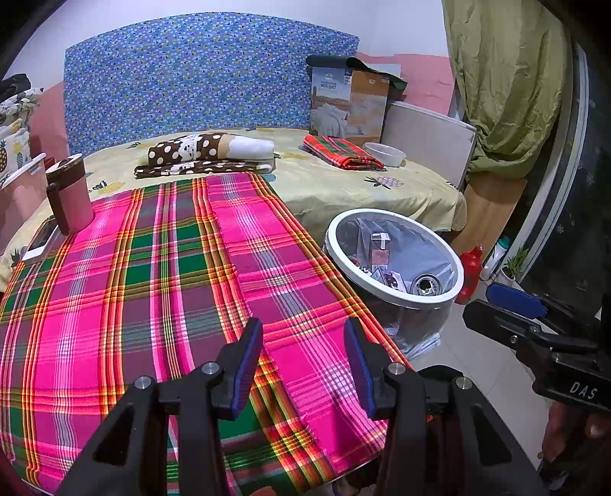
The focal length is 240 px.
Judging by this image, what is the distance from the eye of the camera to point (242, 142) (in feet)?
2.264

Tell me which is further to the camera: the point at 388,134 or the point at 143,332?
the point at 388,134

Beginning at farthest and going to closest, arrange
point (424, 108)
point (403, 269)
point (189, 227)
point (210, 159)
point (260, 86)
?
point (260, 86) > point (424, 108) > point (210, 159) > point (403, 269) > point (189, 227)

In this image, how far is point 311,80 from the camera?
1.201 m

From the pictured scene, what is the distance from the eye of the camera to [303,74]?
115.8cm

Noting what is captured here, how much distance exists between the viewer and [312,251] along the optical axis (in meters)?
0.322

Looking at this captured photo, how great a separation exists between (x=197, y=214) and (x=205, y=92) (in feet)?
3.888

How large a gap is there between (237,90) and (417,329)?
1478 millimetres

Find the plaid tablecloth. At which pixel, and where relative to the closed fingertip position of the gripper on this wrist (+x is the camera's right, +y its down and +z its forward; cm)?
[152, 275], offset (-18.5, -2.0, 12.0)

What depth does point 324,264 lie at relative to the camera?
30.6 cm

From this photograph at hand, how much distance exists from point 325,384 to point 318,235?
1.828 ft

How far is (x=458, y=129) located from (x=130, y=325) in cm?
133.7

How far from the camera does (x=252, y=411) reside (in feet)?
0.517

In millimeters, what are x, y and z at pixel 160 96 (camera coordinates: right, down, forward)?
(-806, -952, 905)

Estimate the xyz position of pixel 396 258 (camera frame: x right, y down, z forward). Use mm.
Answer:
(198, -11, 467)

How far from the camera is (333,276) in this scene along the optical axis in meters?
0.292

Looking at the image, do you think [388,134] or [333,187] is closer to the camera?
[333,187]

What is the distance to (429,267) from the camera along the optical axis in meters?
0.402
